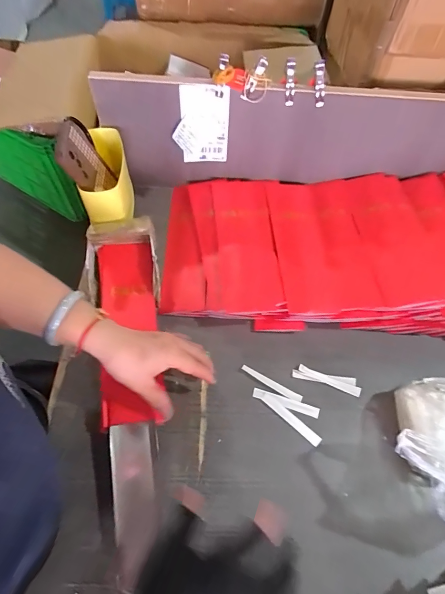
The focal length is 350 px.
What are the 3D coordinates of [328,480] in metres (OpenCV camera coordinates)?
(0.133, 0.231, 0.434)

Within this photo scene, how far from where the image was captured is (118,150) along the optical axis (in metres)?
0.584

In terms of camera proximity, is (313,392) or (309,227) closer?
(313,392)

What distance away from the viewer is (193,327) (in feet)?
1.723

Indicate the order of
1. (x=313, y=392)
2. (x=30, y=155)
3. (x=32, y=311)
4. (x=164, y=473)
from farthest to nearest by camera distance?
(x=30, y=155) → (x=313, y=392) → (x=164, y=473) → (x=32, y=311)

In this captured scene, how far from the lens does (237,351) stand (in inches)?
20.13

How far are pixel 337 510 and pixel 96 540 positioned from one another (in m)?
0.284

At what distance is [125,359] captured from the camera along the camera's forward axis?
388 millimetres

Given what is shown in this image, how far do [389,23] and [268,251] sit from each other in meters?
0.363

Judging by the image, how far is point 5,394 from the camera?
28.3 centimetres

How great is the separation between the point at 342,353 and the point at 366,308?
0.077m

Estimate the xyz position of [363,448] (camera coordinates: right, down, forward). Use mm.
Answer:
(186, 200, 456)

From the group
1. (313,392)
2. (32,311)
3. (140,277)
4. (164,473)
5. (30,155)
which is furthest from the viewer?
(30,155)

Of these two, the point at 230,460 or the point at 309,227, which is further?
the point at 309,227

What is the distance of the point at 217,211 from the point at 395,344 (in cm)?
35.9

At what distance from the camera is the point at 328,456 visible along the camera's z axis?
447 mm

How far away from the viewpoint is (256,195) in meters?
0.632

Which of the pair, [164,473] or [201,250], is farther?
[201,250]

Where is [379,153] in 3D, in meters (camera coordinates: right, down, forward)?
(0.271, -0.249, 0.599)

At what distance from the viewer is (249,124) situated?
56.6 centimetres

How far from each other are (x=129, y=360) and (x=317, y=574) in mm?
317

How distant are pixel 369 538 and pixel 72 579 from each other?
1.101ft

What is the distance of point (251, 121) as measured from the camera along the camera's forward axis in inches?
22.10
